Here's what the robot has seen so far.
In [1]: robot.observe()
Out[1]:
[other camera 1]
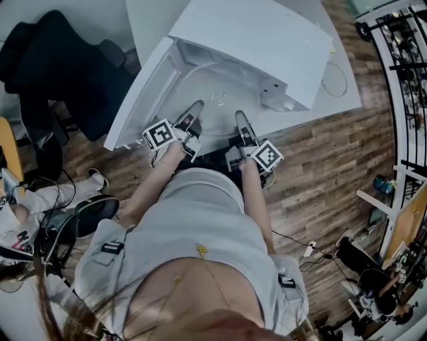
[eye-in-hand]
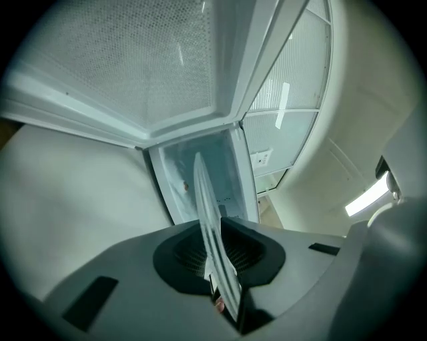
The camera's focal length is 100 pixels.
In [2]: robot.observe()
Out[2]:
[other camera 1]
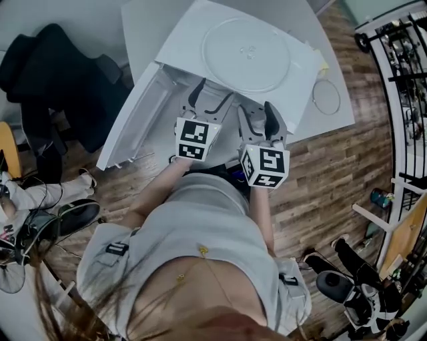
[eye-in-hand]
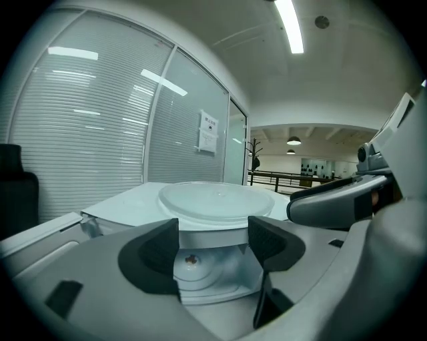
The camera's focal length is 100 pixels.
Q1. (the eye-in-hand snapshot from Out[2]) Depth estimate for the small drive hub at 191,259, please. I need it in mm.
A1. The camera is 239 millimetres from the small drive hub at 191,259.

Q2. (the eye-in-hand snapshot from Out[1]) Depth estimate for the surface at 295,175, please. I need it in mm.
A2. Around 1896 millimetres.

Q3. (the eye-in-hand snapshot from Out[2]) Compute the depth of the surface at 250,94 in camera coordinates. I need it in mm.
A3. Roughly 2147 millimetres from the viewpoint.

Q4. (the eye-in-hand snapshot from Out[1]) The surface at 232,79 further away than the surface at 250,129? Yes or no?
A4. no

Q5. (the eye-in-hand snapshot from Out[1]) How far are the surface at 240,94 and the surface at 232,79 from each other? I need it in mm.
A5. Best guess: 29 millimetres.

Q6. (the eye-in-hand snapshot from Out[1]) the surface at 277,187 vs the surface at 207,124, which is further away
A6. The farther one is the surface at 277,187.

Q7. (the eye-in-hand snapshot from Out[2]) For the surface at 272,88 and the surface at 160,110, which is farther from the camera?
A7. It's the surface at 272,88.

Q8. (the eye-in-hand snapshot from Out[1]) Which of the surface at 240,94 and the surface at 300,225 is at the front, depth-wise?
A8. The surface at 240,94 is nearer the lens.

